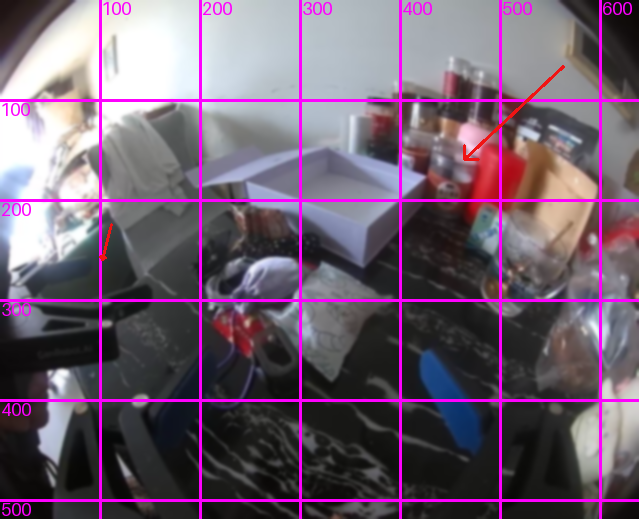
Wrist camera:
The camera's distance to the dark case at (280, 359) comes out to 0.181 m.
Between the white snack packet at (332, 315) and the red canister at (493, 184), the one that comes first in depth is the white snack packet.
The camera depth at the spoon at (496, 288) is 0.237 m.
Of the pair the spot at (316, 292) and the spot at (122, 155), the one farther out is the spot at (122, 155).
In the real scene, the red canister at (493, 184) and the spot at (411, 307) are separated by 0.250 m, point to point.
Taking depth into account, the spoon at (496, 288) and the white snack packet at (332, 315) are 0.204 m apart.
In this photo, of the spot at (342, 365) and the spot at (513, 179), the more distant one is the spot at (513, 179).
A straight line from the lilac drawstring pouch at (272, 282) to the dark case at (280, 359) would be 0.076 m long.
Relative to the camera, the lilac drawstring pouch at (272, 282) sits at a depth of 0.227 m.
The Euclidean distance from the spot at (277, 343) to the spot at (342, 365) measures 0.067 m.
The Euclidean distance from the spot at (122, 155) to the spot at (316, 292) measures 0.912 m.
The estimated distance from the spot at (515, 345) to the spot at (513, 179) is 0.243 m.
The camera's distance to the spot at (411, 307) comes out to 0.260 m.
